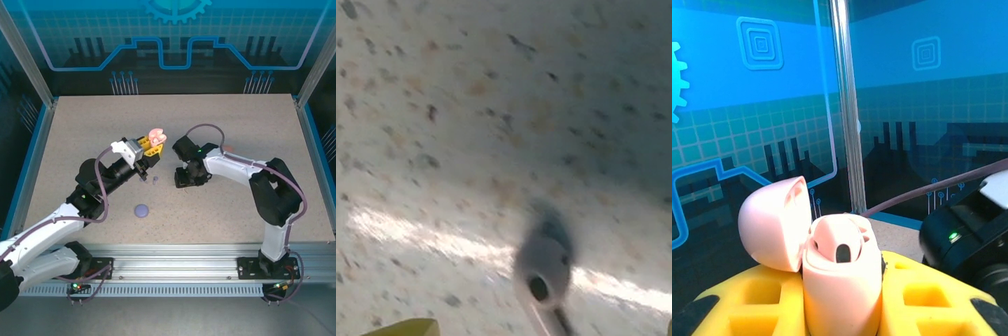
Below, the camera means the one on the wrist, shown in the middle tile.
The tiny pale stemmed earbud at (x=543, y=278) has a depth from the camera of 0.111 m.
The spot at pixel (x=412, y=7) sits 0.117 m from the camera.
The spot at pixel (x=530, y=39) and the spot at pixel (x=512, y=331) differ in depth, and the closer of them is the spot at pixel (x=530, y=39).
